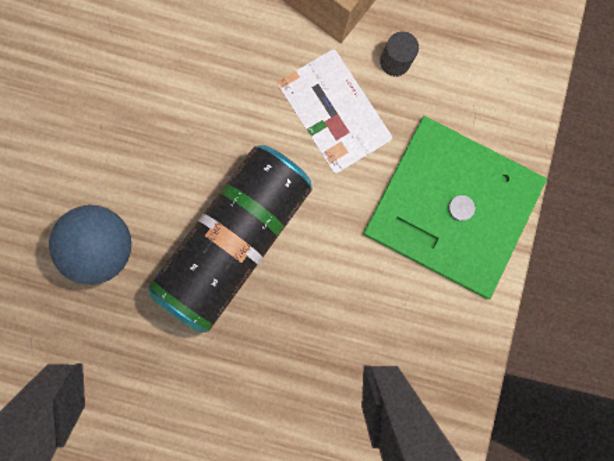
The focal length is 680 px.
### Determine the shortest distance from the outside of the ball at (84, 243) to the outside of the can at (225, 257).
2 cm

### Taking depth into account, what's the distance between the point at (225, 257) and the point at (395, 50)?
20 cm

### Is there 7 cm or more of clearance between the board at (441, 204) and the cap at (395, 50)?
nope

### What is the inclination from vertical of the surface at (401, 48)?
90°

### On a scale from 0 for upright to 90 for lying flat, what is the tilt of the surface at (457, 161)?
90°

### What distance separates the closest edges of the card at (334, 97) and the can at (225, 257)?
3 cm

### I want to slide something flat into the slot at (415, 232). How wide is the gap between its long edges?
1 cm

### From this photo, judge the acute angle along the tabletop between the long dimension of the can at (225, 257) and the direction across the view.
54°

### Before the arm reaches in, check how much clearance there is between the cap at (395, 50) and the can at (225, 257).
11 cm

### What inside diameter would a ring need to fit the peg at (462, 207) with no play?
2 cm

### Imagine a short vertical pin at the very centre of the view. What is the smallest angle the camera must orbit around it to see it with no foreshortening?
82°

